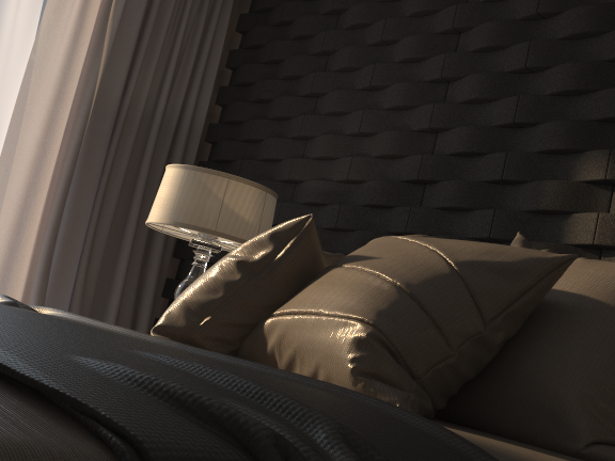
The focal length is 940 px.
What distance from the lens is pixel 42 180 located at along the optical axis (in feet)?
13.6

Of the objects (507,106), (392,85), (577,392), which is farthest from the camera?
(392,85)

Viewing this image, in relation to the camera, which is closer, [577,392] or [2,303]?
[577,392]

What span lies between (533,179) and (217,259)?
174 centimetres

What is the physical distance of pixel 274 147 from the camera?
4.18 metres

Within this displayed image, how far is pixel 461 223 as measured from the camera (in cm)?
322

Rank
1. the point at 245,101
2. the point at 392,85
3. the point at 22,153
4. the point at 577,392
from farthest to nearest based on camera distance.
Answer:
1. the point at 245,101
2. the point at 22,153
3. the point at 392,85
4. the point at 577,392

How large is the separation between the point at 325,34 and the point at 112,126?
1092 millimetres

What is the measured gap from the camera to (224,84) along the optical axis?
488 cm

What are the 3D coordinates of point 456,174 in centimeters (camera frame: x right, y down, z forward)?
(53, -20, 330)

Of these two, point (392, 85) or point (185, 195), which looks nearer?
point (185, 195)

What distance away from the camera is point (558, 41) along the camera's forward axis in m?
3.07

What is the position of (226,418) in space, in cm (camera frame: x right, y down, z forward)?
(-8, 17, 89)

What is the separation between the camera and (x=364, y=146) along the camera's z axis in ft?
12.3

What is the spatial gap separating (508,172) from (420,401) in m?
1.46

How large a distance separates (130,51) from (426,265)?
286cm

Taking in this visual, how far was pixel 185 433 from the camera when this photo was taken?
33.2 inches

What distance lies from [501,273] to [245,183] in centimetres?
158

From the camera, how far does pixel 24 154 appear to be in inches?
163

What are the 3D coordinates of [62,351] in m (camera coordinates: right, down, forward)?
(-0.28, 0.14, 1.08)

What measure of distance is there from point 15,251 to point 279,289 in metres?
2.28

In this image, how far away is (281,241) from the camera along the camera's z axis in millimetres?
2153

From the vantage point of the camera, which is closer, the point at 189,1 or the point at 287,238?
the point at 287,238
